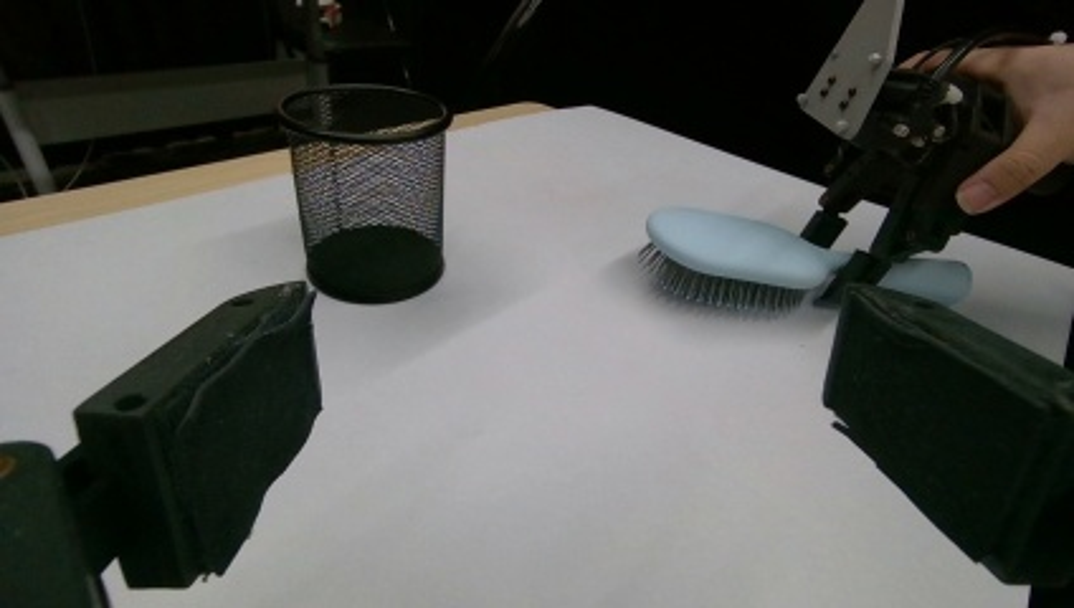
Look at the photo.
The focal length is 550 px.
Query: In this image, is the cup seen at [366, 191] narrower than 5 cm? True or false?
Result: False.
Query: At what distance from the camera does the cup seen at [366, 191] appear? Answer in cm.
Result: 27.5 cm.
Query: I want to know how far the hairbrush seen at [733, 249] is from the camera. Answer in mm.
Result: 332 mm.
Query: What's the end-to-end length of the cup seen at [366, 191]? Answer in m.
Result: 0.127 m.
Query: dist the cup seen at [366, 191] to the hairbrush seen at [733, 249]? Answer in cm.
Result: 21.3 cm.
